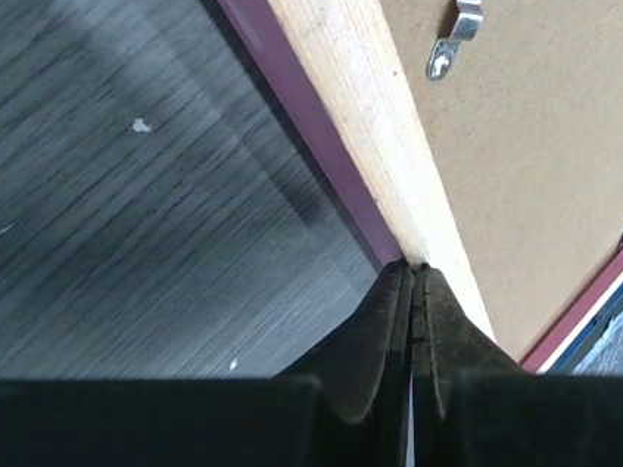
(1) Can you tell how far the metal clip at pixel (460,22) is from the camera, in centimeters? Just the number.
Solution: 12.4
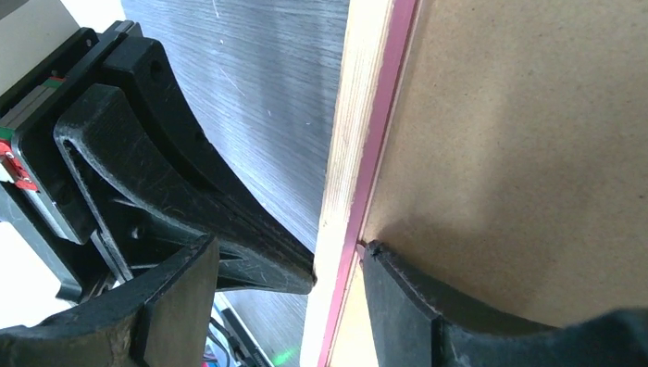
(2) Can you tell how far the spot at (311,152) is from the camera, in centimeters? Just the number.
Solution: 18.7
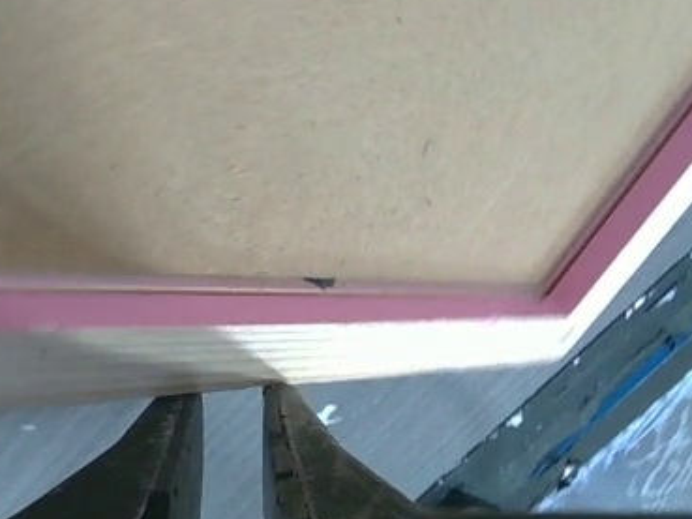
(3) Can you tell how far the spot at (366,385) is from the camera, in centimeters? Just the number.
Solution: 21.3
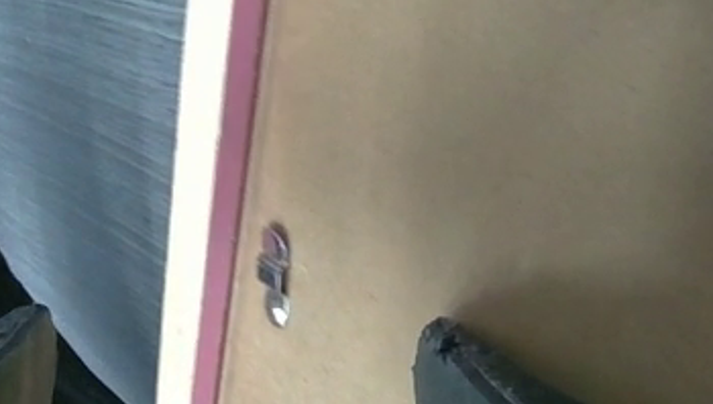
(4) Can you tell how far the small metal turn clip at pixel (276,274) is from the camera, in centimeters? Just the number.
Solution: 18.4
